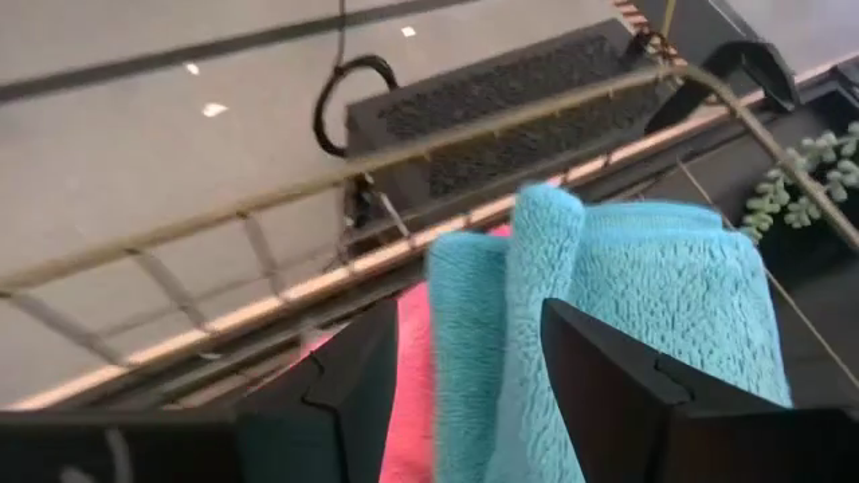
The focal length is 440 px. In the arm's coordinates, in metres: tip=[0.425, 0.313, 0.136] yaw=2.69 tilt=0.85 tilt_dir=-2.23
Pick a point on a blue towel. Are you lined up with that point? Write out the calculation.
Blue towel: pixel (646, 274)
Where the gripper would land if lowered straight down: (399, 396)
Gap right in the picture ≈ 0.082 m
Gap up in the picture ≈ 0.033 m
Picture right, in the arm's axes = (cos(yaw), sin(yaw)) = (cos(2.69), sin(2.69)) = (-0.900, 0.436)
Picture up, in the arm's axes = (-sin(yaw), cos(yaw)) = (-0.436, -0.900)
Move = gap right × picture right + gap up × picture up = 0.082 × (-0.900, 0.436) + 0.033 × (-0.436, -0.900) = (-0.088, 0.006) m
Goal = tip + move = (0.425, 0.313) + (-0.088, 0.006) = (0.337, 0.319) m
Length of the move = √((-0.088)² + 0.006²) = 0.088 m
Lined up (within 0.02 m)? 0.088 ≥ 0.02, so no
